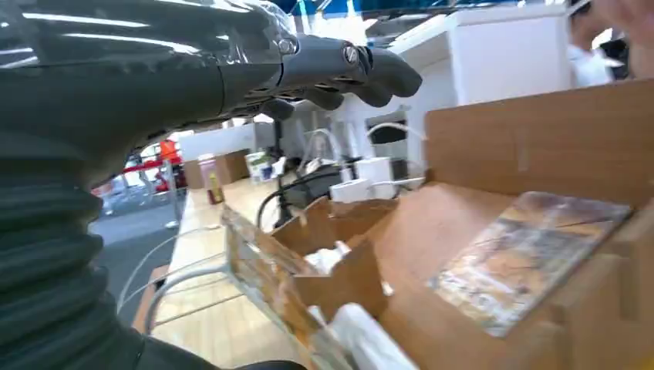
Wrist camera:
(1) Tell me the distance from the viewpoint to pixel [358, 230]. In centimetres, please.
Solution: 27.9
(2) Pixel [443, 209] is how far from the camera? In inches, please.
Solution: 9.8
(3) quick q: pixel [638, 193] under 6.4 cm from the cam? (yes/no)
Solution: no
